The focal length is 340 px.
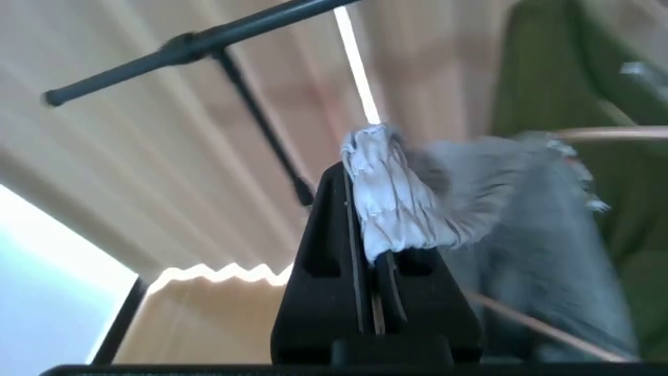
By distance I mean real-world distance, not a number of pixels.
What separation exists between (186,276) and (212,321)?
0.906 feet

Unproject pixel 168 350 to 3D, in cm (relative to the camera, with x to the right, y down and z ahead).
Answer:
(-72.4, 72.3, 150.4)

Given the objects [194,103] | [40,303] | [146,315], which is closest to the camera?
[194,103]

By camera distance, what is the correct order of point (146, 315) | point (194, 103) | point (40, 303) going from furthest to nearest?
point (146, 315), point (40, 303), point (194, 103)

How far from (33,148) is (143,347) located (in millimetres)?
1035

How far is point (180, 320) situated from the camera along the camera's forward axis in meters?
1.573

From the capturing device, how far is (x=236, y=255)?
1443 millimetres

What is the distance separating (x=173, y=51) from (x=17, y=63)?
0.634m

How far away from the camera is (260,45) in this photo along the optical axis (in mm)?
710

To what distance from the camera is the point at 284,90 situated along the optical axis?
790 millimetres

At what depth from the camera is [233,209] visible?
1.186 meters

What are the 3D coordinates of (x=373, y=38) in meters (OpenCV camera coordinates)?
(0.087, -0.309, 0.698)

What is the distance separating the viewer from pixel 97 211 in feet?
4.038

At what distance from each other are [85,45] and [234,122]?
34.9cm

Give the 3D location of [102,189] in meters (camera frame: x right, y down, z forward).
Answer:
(-0.760, 0.004, 1.125)

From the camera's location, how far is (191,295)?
5.361ft

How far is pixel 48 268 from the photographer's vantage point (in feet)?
4.172

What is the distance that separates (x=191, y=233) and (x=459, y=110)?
1059 millimetres

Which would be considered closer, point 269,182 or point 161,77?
point 161,77

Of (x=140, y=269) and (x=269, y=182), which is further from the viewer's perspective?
(x=140, y=269)

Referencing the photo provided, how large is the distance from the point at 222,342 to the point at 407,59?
4.331ft

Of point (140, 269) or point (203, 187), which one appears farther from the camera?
point (140, 269)

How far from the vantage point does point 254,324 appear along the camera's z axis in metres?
1.429
